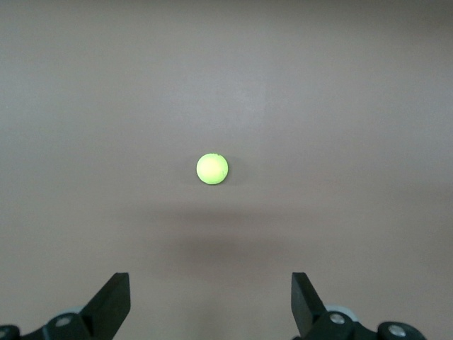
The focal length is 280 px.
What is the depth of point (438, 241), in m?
0.601
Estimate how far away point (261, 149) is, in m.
0.582
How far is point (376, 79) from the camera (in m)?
0.563
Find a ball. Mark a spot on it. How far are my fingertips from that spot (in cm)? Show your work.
Where the fingertips would meet: at (211, 276), depth ≈ 16.4 cm
Ball: at (211, 170), depth ≈ 54.9 cm
Ahead = object depth - fingertip depth = 54.9 - 16.4 = 38.5 cm
Right of the fingertips ≈ -2.3 cm
Down from the fingertips ≈ -6.8 cm
Total distance = √(ahead² + right² + down²) = √(38.5² + (-2.3)² + (-6.8)²) = 39.2 cm
